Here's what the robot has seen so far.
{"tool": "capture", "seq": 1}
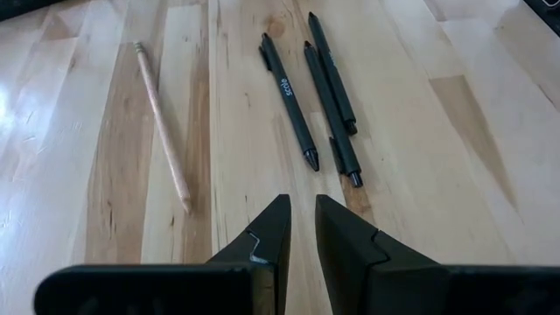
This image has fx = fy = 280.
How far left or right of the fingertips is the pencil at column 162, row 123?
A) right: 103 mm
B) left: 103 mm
B)
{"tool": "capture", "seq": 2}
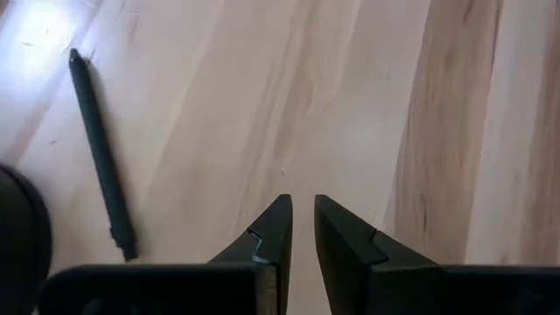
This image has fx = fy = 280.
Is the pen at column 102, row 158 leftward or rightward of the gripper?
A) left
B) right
A)
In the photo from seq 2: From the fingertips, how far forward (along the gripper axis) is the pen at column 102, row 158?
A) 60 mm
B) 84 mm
A)
